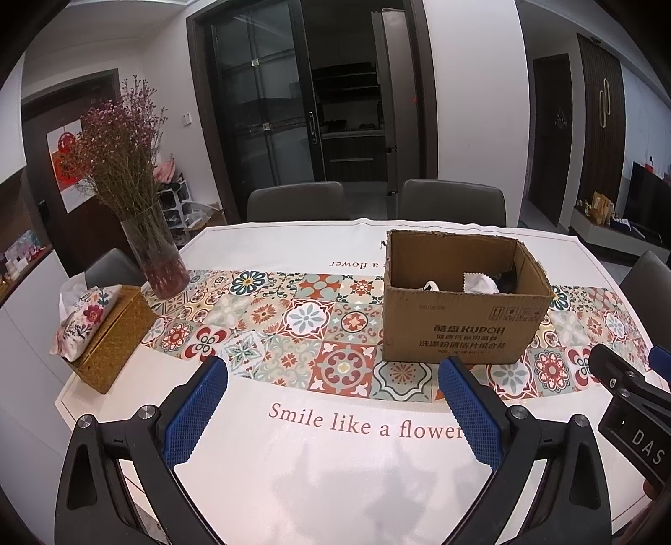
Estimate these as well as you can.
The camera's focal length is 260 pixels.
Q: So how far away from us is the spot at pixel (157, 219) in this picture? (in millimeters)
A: It's 522 millimeters away.
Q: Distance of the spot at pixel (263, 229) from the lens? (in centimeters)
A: About 85.7 centimeters.
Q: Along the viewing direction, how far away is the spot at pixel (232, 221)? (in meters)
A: It's roughly 1.989 meters from the lens.
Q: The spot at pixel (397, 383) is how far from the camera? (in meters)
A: The depth is 0.359 meters.
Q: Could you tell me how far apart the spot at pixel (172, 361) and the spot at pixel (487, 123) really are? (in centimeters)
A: I get 174.3 centimeters.
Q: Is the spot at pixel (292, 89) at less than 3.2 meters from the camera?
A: yes
